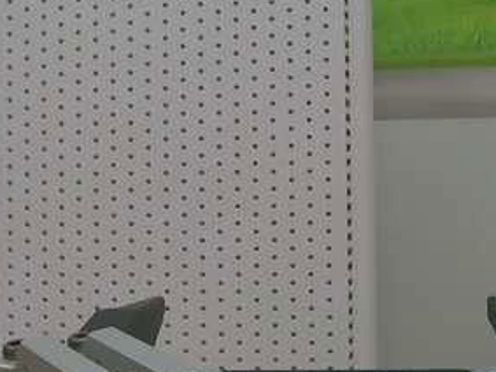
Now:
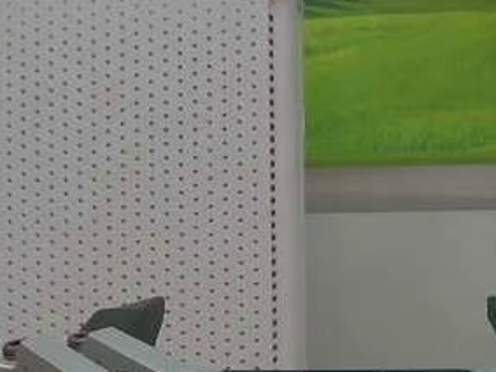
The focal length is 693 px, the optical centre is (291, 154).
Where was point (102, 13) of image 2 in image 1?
out of view
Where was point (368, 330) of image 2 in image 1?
[418, 252]
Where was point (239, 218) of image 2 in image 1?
[306, 50]
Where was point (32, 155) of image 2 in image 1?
out of view
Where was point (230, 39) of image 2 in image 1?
out of view
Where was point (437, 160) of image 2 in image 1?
[494, 61]
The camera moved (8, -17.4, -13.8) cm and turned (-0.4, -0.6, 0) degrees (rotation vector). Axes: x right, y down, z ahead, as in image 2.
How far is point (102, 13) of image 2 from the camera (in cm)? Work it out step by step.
In image 1: out of view, so can't triangulate
Depth ≈ 79.5 cm
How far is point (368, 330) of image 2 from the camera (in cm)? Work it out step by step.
In image 1: (418, 252)
Lens distortion: small
Without the rotation = (418, 252) rotated by (0.4, 0.6, 0) degrees = (425, 247)
Parallax in y = 247 - 330 = -83 px
Pixels from centre = 247 - 154 = 93 px
Depth = (focal length * move down - pixels from centre * move ahead) / parallax = (693 * (-17.4) - 93 * (-13.8)) / (-83) = (-12058.2 - (-1283.4)) / (-83) = -10774.8 / (-83) = 129.8 cm
